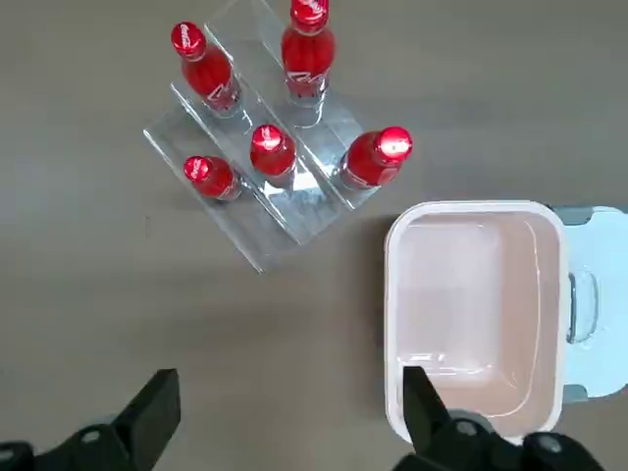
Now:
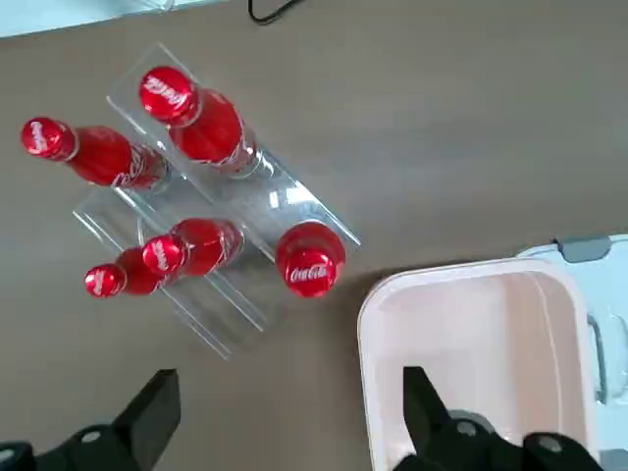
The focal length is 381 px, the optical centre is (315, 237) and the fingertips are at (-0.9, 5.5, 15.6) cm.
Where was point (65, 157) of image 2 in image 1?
[194, 58]
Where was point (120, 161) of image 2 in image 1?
[223, 74]
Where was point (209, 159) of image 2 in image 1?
[308, 72]
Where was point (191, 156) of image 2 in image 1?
[296, 68]
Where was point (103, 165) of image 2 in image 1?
[210, 75]
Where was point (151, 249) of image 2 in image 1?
[261, 134]
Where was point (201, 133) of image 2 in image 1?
[311, 47]
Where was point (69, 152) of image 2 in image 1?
[198, 55]
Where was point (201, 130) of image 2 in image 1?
[312, 44]
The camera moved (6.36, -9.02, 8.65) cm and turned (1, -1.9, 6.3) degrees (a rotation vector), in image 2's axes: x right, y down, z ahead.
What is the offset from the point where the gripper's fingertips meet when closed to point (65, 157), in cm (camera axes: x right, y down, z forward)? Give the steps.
Same point in image 1: (194, 58)
Lens distortion: small
With the camera's turn undone = (194, 58) rotated by (-1, 1.9, -6.3) degrees = (190, 81)
Disparity in x = 190 - 65 = 125 px
Pixels from centre = 190 - 315 = -125 px
Depth = (focal length * move right - pixels from centre * move ahead) / disparity = (381 * 6.36 - (-125) * 8.65) / 125 = (2423.16 - (-1081.25)) / 125 = 3504.41 / 125 = 28.0 cm
Right of the camera ~ -18.6 cm
Down from the camera ~ -5.9 cm
From the fingertips = (right, down, depth) - fingertips = (-18.6, -5.9, 28.0) - (-0.9, 5.5, 15.6) = (-17.7, -11.4, 12.4) cm
Would closing now pinch that exact spot? no
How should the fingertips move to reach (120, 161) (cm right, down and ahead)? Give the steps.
Same point in image 1: (223, 74)
Lens distortion: small
With the camera's turn undone = (223, 74) rotated by (-1, 1.9, -6.3) degrees = (220, 93)
Disparity in x = 220 - 120 = 100 px
Pixels from centre = 220 - 315 = -95 px
Depth = (focal length * move right - pixels from centre * move ahead) / disparity = (381 * 6.36 - (-95) * 8.65) / 100 = (2423.16 - (-821.75)) / 100 = 3244.91 / 100 = 32.4 cm
Right of the camera = (x - centre x) * depth / focal length = (120 - 315) * 32.4 / 381 = -16.6 cm
Down from the camera = (y - centre y) * depth / focal length = (161 - 237) * 32.4 / 381 = -6.5 cm
From the fingertips = (right, down, depth) - fingertips = (-16.6, -6.5, 32.4) - (-0.9, 5.5, 15.6) = (-15.7, -12.0, 16.8) cm
Would closing now pinch that exact spot? no
